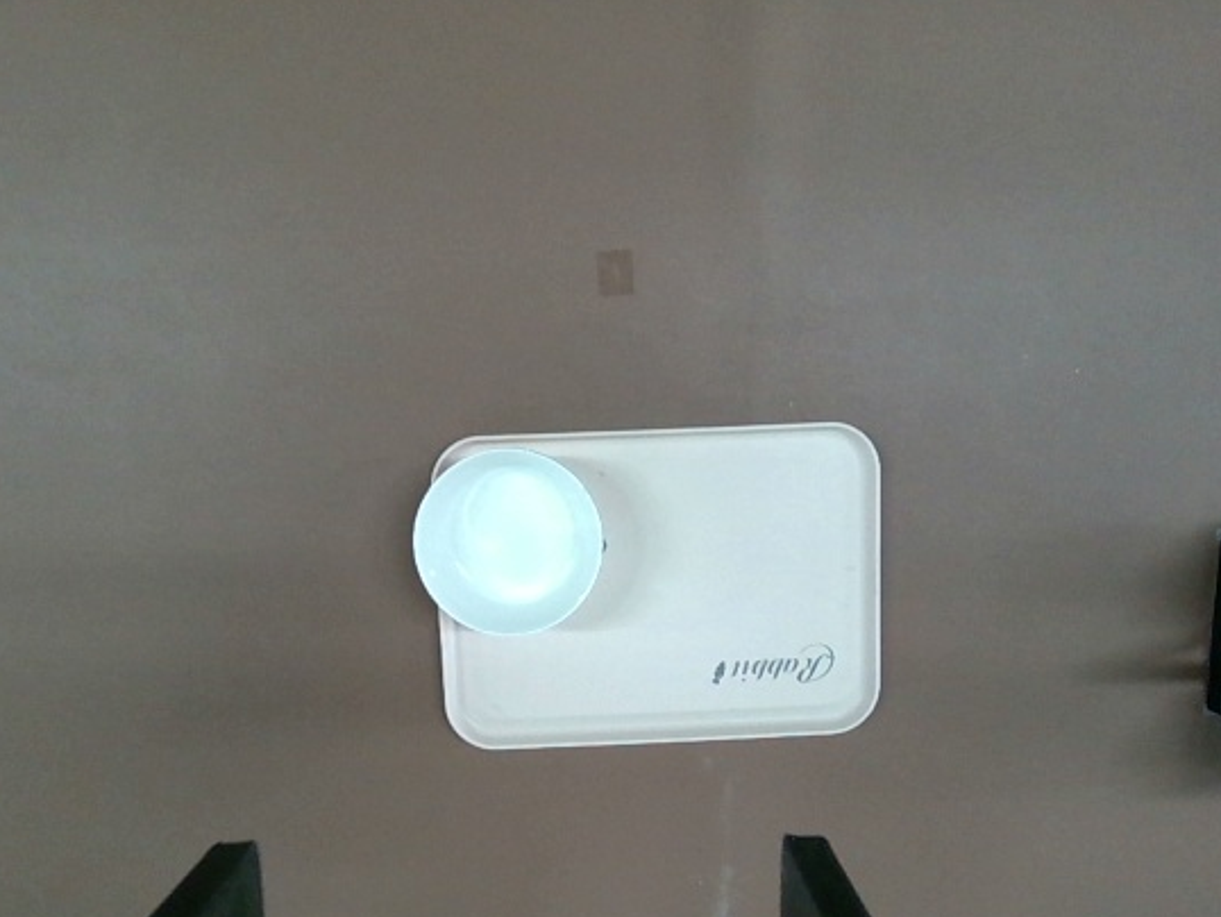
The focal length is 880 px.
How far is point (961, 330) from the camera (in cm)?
59.6
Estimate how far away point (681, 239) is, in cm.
58.5
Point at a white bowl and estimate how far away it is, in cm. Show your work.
Pixel: (507, 529)
Endpoints: (414, 542), (602, 542)
Span in the image = 602 - 414 = 188 px
True span ≈ 12.1 cm
Depth = focal length · true span / span in the image = 880 · 12.1 / 188 = 56.6 cm
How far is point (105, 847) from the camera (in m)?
0.627
